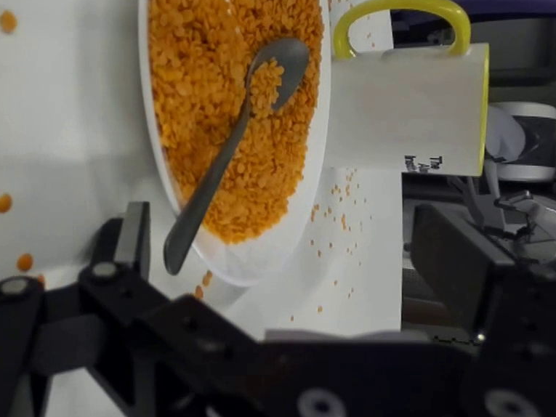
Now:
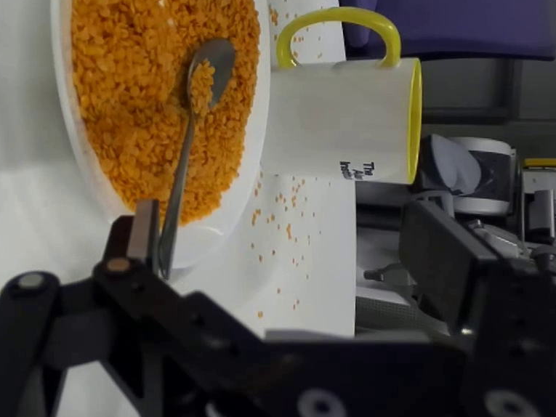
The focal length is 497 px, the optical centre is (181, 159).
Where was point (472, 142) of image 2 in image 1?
[516, 107]
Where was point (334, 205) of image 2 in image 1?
[384, 188]
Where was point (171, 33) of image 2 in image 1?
[240, 42]
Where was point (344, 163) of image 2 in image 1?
[409, 157]
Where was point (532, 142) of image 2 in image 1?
out of view
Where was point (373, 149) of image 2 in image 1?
[439, 142]
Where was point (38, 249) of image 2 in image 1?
hidden
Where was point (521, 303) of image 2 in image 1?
on the gripper
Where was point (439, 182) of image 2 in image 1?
hidden
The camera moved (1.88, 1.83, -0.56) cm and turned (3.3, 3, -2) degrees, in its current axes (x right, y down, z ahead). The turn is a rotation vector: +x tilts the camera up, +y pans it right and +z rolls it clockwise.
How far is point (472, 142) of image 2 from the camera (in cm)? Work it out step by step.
Match in image 1: (516, 107)
Lens distortion: small
With the camera's turn undone = (516, 107) rotated by (-3.3, -3, 2) degrees = (479, 148)
Shift in x = 479 - 472 = 7 px, too small to triangulate
Depth: about 162.0 cm
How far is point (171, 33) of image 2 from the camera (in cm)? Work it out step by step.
Match in image 1: (240, 42)
Lens distortion: small
With the camera's turn undone = (240, 42) rotated by (-3.3, -3, 2) degrees = (217, 74)
Shift in x = 217 - 171 = 46 px
Pixels from centre = 217 - 181 = 36 px
Depth = (focal length * move right - pixels from centre * move ahead) / shift = (497 * 1.88 - 36 * (-0.56)) / 46 = (934.36 - (-20.16)) / 46 = 954.52 / 46 = 20.8 cm
